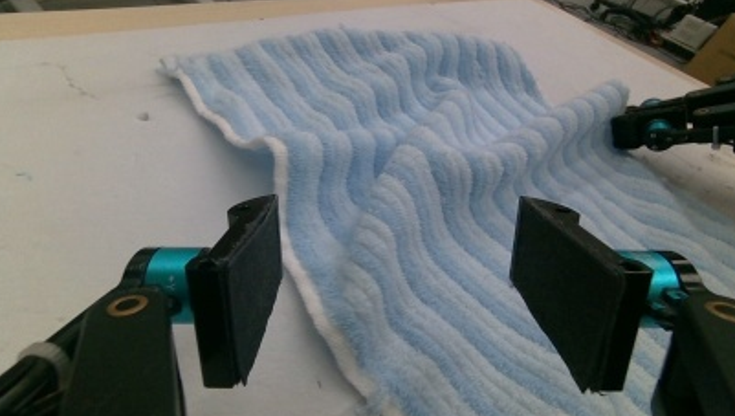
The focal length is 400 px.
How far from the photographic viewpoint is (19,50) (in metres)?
0.216

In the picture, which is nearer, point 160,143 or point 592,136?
point 160,143

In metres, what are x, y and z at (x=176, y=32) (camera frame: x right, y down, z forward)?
(-0.131, -0.121, 0.268)

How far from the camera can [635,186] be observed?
0.848ft

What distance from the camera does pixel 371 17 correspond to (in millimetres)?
362

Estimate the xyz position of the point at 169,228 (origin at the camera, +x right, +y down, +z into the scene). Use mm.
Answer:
(-81, 8, 161)

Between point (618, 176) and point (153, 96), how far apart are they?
0.289 metres

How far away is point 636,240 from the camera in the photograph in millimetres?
223

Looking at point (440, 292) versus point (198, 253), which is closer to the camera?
point (198, 253)

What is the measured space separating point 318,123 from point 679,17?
12.241ft

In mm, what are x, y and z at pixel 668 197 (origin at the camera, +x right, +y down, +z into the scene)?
(193, -7, 257)

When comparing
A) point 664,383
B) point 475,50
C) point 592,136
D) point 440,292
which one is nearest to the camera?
point 664,383

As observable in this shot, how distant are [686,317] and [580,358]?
0.020m

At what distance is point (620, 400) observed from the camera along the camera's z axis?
0.503 feet

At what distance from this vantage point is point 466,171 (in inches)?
7.55

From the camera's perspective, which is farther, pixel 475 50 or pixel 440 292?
pixel 475 50

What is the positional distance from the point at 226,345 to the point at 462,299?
121 mm

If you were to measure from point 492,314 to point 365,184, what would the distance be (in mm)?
83

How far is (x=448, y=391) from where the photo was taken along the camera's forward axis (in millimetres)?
141

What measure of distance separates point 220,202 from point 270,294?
0.324 feet

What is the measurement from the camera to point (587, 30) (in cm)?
48.9

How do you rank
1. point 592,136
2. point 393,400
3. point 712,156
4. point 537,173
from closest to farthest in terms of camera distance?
1. point 393,400
2. point 537,173
3. point 592,136
4. point 712,156

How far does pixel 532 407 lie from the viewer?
144mm
